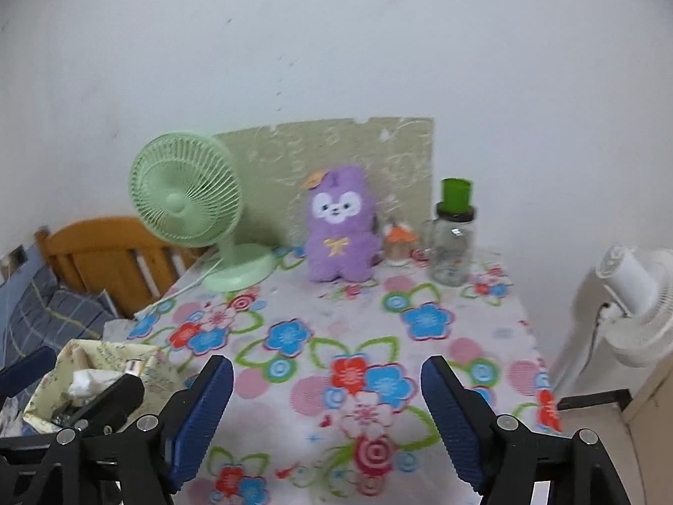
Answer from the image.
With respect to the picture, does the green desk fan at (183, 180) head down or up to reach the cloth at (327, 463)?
down
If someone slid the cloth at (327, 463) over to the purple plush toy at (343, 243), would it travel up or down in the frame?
up
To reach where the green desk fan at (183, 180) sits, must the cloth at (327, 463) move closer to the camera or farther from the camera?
farther
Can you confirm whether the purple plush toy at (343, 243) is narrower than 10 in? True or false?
True.
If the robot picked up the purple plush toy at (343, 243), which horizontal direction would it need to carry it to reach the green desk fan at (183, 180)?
left
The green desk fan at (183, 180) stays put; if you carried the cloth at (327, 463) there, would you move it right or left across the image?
left
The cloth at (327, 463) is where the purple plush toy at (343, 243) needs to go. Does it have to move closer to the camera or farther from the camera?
closer
